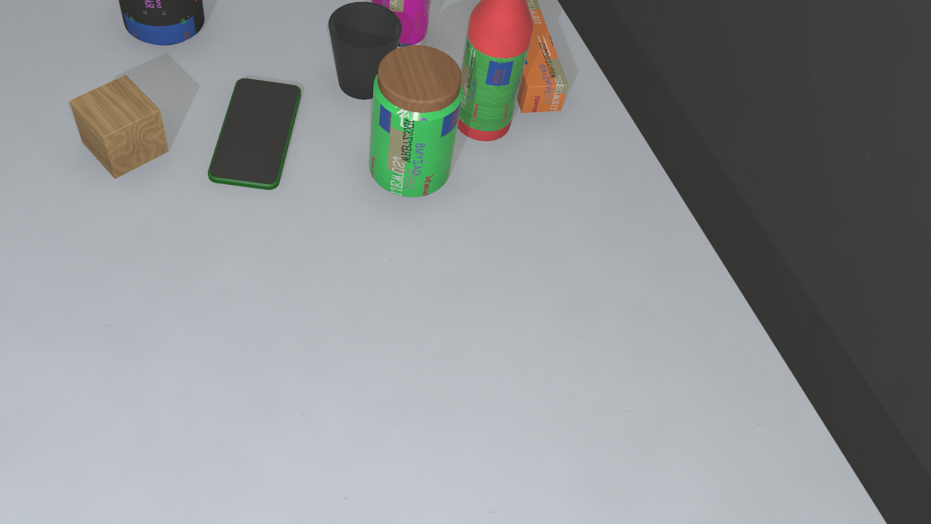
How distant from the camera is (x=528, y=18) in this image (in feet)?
2.795

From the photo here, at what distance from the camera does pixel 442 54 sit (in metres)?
0.831

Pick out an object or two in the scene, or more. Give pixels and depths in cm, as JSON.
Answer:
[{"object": "jar", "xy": [414, 120], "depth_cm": 80.6}, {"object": "cube", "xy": [120, 126], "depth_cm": 83.0}]

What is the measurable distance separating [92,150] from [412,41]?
1.155 feet

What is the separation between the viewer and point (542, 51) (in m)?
0.990

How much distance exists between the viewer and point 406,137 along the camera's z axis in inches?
32.45

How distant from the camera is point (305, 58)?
3.261ft

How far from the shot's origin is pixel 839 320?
1.051 meters

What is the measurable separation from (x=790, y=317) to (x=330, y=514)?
0.677 meters

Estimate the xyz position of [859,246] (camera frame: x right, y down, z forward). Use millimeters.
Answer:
(429, -17, 995)

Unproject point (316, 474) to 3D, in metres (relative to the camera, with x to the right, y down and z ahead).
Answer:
(-0.118, 0.168, 0.723)

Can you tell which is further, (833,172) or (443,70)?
(833,172)

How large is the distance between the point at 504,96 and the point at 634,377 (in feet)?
1.000

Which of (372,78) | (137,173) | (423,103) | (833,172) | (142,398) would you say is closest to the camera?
(142,398)

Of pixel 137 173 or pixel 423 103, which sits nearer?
pixel 423 103

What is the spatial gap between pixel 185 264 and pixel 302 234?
0.359 ft

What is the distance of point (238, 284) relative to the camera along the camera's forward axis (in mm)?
816

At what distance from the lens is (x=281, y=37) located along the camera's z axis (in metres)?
1.009
